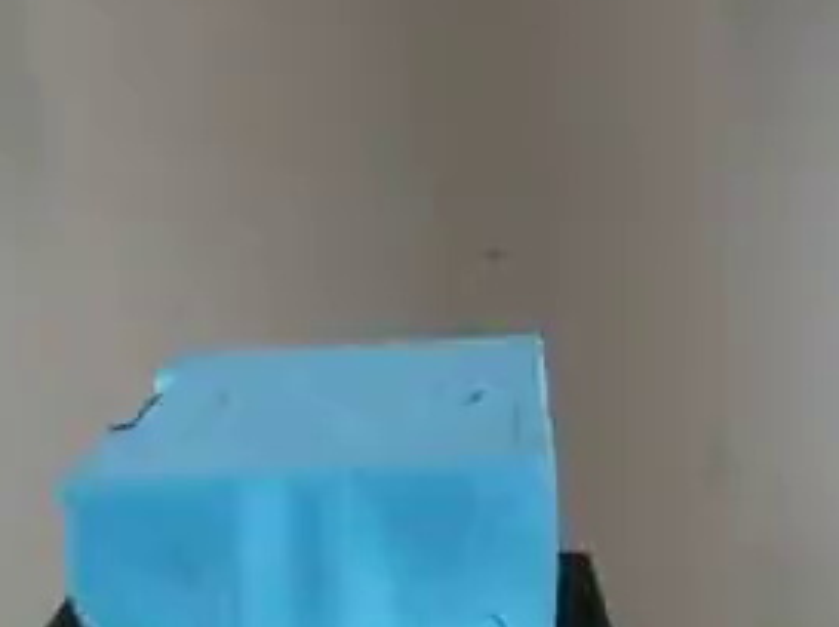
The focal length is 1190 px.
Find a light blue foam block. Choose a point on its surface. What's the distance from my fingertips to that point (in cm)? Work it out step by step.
Where the fingertips would meet: pixel (347, 594), depth ~ 15.6 cm
Light blue foam block: pixel (318, 539), depth ~ 12.6 cm
Forward = object depth - fingertip depth = 12.6 - 15.6 = -3.0 cm
Right of the fingertips ~ -0.1 cm
Down from the fingertips ~ -1.6 cm
Distance = sqrt(forward**2 + right**2 + down**2) = sqrt((-3.0)**2 + (-0.1)**2 + (-1.6)**2) = 3.4 cm
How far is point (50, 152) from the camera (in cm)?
37.7
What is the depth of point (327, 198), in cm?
37.6
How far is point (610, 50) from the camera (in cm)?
36.7
